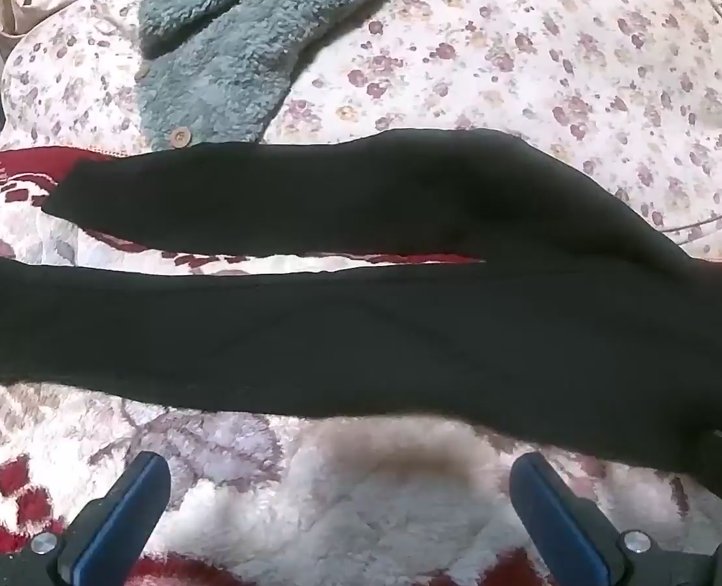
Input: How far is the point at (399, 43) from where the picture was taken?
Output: about 430 millimeters
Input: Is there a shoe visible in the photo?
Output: No, there is no shoe visible in the photo.
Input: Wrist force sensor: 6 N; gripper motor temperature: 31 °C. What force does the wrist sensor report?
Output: 6 N
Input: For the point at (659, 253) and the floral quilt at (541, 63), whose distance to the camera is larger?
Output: the floral quilt at (541, 63)
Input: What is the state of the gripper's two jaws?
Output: Open and apart
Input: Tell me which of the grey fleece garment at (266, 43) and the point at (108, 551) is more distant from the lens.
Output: the grey fleece garment at (266, 43)
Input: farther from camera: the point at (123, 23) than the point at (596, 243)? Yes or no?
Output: yes
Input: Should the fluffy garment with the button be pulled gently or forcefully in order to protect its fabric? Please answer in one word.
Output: Gently
